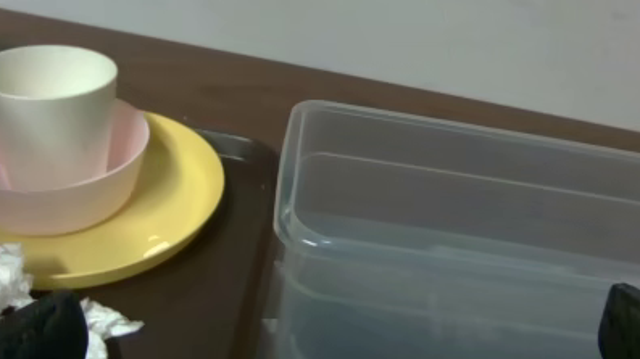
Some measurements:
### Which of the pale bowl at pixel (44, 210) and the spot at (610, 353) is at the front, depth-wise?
spot at (610, 353)

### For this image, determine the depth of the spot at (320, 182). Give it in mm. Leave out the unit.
352

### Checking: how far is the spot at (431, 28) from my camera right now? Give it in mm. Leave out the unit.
557

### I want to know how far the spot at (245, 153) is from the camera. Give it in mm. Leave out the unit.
423

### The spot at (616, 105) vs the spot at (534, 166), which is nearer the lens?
spot at (534, 166)

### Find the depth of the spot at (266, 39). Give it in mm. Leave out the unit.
585

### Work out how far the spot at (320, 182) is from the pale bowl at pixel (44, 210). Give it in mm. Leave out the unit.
165

